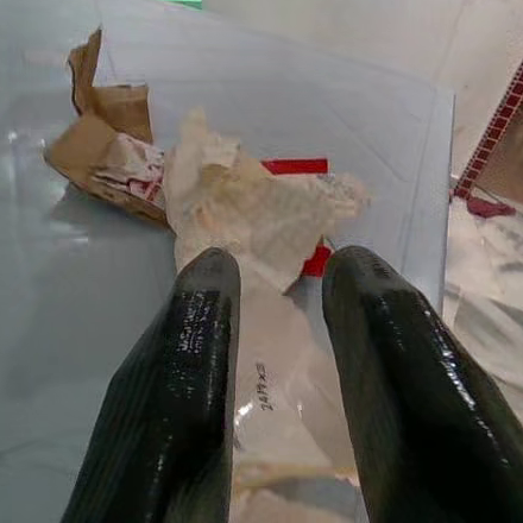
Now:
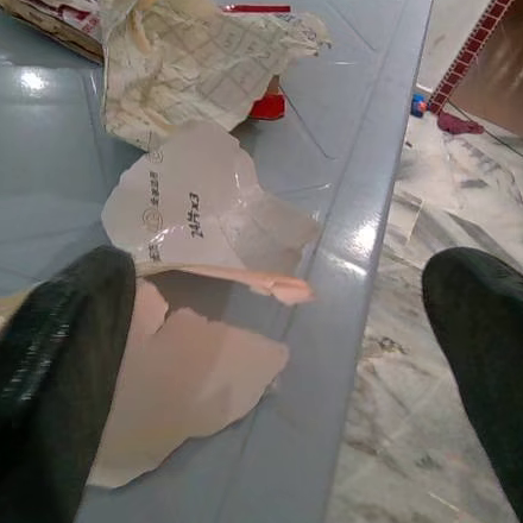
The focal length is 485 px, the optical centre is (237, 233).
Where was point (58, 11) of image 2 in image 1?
[126, 184]
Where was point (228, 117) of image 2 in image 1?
[282, 277]
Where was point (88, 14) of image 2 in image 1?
[150, 183]
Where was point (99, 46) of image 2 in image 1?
[162, 214]
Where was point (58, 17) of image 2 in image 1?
[127, 190]
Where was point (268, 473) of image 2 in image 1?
out of view
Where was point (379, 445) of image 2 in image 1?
out of view
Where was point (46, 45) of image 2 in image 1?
[116, 215]
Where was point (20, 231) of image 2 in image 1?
hidden
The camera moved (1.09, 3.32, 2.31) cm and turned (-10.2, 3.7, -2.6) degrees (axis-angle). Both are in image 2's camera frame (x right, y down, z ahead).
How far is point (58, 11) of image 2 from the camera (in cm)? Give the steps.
Same point in image 1: (126, 184)
Lens distortion: small
Without the rotation = (126, 184) rotated by (10.2, -3.7, 2.6) degrees = (92, 86)
Shift in y = 86 - 11 = 75 px
Pixels from centre = 86 - 233 = -147 px
Depth = (focal length * move down - pixels from centre * move ahead) / shift = (485 * 3.32 - (-147) * 2.31) / 75 = (1610.2 - (-339.57)) / 75 = 1949.77 / 75 = 26.0 cm
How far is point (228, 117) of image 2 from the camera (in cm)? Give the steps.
Same point in image 1: (282, 277)
Lens distortion: small
Without the rotation = (282, 277) rotated by (10.2, -3.7, 2.6) degrees = (250, 192)
Shift in y = 192 - 117 = 75 px
Pixels from centre = 192 - 233 = -41 px
Depth = (focal length * move down - pixels from centre * move ahead) / shift = (485 * 3.32 - (-41) * 2.31) / 75 = (1610.2 - (-94.71)) / 75 = 1704.91 / 75 = 22.7 cm
